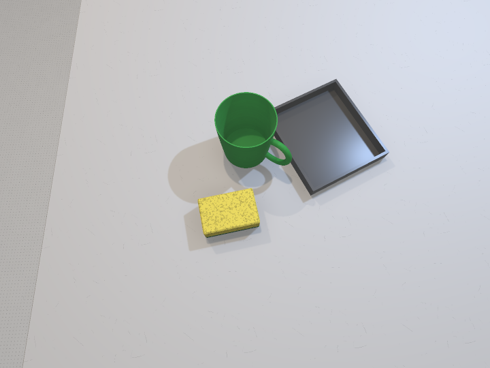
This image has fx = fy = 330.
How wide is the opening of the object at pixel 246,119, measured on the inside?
Around 90 mm
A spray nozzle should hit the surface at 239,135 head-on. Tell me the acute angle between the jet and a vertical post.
Around 0 degrees
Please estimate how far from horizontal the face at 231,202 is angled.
Around 0 degrees
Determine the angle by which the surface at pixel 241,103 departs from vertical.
Around 4 degrees
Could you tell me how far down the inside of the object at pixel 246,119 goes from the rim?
Around 96 mm
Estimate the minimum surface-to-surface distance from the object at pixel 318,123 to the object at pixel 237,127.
Around 14 mm
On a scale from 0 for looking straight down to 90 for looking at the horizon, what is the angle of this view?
Around 19 degrees
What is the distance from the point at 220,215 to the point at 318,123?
Around 246 mm
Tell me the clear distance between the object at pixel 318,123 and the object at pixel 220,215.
Around 86 mm
